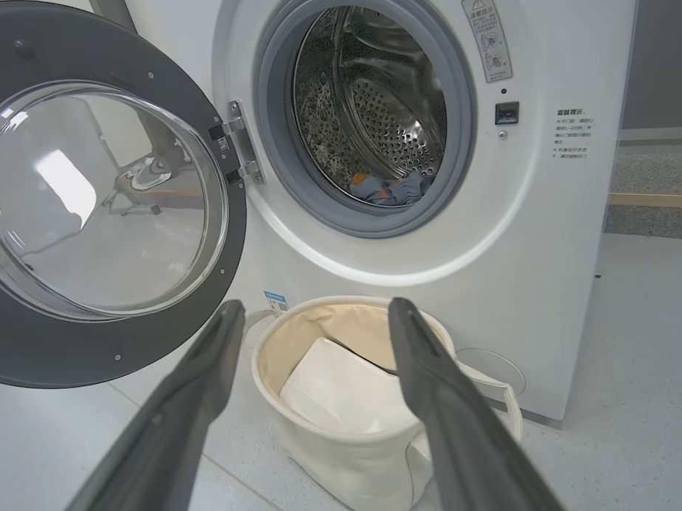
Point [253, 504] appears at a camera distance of 55.1 cm.
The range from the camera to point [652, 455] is 51.3 cm.
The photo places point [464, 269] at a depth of 50.3 cm.
